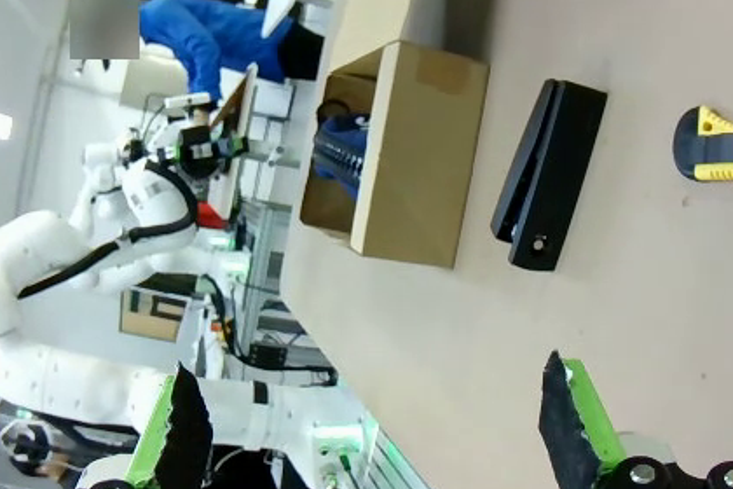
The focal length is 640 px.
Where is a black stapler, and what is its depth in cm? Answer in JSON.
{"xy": [538, 201], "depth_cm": 39.1}
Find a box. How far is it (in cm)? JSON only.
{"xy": [421, 93], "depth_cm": 52.1}
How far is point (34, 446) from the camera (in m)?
2.17
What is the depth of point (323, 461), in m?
0.99
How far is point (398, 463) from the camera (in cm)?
86.6
